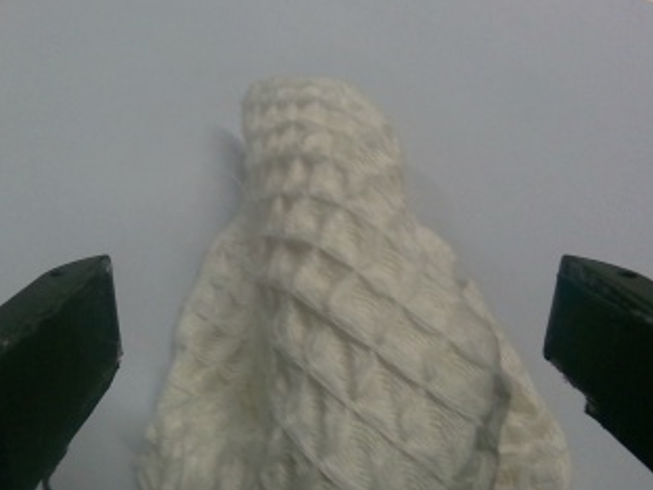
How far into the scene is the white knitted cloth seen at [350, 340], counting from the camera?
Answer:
3.4 inches, roughly.
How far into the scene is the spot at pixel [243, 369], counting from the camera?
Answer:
5.2 inches, roughly.
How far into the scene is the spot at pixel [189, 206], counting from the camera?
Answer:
6.8 inches, roughly.
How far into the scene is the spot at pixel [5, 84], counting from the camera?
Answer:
7.2 inches, roughly.
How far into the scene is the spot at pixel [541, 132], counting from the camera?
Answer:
8.7 inches, roughly.
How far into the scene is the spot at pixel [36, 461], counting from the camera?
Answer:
2.4 inches, roughly.
